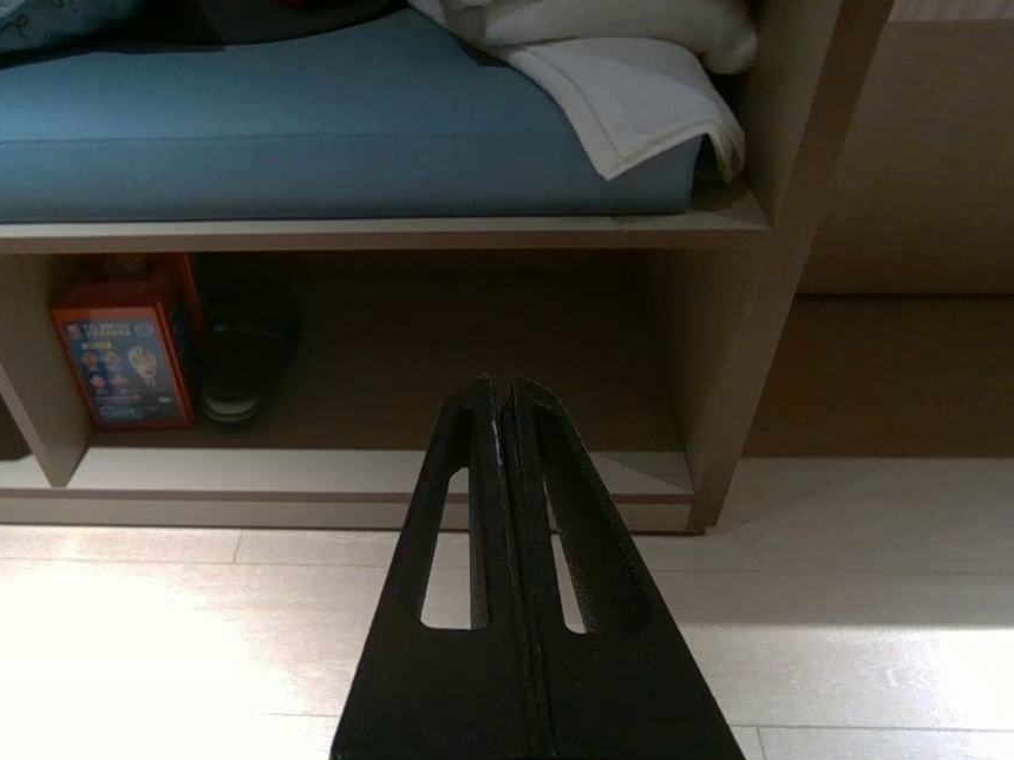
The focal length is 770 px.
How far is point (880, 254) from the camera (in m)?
1.239
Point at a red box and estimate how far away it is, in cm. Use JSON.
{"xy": [128, 320], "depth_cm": 92.2}
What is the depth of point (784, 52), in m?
0.664
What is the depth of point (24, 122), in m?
0.696
